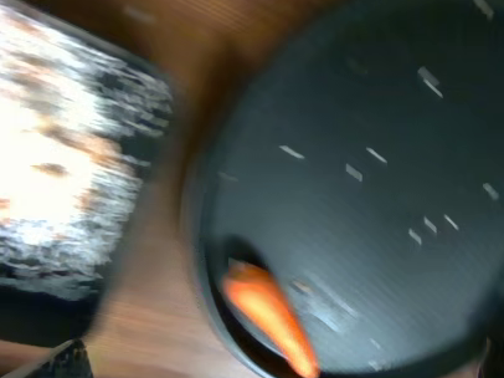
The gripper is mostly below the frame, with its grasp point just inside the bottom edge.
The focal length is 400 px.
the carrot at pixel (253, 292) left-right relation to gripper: Left.
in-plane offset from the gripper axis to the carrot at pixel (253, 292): 2.5 cm to the left, 10.7 cm down.
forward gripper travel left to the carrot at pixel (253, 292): 17.1 cm.
